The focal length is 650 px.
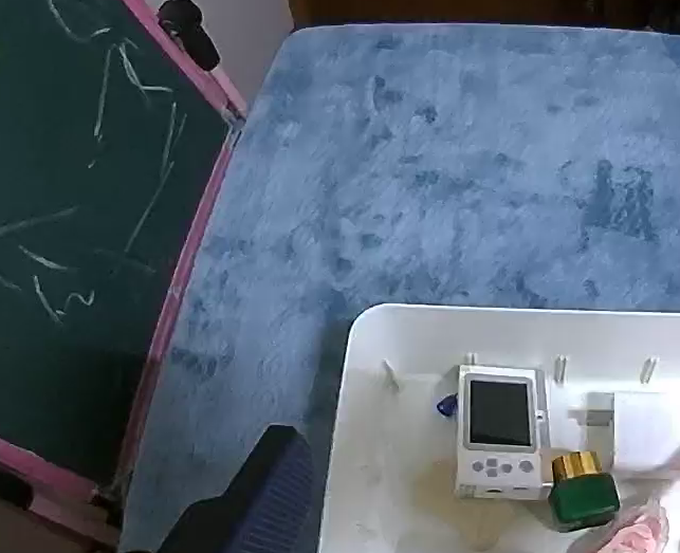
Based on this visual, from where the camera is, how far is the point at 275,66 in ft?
2.202

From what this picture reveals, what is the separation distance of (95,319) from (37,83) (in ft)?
0.778

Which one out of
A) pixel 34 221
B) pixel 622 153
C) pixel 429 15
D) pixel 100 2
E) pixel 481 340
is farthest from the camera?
pixel 429 15

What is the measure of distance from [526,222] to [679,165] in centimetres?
15.2

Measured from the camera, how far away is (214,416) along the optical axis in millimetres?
459

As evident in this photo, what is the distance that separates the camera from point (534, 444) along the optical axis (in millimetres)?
362

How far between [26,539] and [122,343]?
0.230 metres

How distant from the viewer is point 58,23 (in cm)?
59.7

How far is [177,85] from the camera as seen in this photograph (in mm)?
744

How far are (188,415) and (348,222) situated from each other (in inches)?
7.83

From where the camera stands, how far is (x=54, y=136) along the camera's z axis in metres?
0.592

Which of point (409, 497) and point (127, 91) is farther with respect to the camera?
point (127, 91)

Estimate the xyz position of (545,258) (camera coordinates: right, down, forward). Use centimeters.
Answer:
(15.4, -1.4, 47.4)

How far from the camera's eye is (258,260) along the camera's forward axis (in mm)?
528

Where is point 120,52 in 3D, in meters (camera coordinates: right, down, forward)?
(-0.256, -0.241, 0.669)

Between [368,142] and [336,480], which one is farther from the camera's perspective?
[368,142]

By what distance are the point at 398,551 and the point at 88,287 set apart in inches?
15.79

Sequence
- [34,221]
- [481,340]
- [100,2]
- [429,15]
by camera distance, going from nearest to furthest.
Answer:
[481,340] → [34,221] → [100,2] → [429,15]

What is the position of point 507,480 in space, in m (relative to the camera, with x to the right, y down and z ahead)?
(0.089, 0.115, 0.343)

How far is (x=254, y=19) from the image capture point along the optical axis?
58.92 inches

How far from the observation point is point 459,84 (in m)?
0.602

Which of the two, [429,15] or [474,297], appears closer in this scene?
[474,297]

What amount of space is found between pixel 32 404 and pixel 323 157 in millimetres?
350
